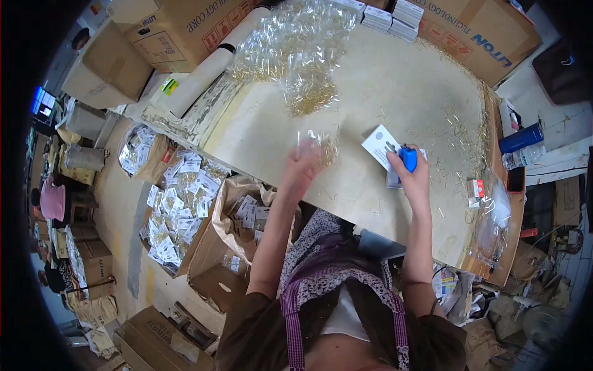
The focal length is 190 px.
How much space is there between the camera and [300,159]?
14.64 inches

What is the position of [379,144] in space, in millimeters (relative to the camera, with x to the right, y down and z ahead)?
(116, -76, 304)

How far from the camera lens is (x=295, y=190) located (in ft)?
1.21

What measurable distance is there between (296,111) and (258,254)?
34.2cm

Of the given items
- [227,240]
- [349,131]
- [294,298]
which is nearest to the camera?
[294,298]

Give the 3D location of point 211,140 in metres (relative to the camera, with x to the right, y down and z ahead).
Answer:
(-0.267, -0.128, 0.438)

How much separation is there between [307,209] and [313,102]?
0.39 meters

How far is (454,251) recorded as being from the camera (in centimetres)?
39.4

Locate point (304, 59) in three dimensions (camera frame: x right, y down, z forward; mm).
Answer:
(-22, -352, 425)

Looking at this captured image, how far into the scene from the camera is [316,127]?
0.44 m

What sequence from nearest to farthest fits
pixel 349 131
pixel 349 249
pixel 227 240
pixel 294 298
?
pixel 294 298, pixel 349 131, pixel 349 249, pixel 227 240

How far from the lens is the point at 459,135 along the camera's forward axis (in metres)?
0.44

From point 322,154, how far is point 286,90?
20.5cm

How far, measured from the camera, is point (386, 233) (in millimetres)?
408

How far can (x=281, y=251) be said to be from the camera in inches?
15.04

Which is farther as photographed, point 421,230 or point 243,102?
point 243,102

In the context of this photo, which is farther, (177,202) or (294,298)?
(177,202)

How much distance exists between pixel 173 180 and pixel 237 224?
0.35 metres

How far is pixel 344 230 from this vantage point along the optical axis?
0.61 m

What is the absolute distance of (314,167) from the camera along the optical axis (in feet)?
1.25

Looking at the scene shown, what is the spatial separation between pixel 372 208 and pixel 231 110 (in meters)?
0.44

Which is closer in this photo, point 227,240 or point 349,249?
point 349,249

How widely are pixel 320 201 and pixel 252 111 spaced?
28.9 cm
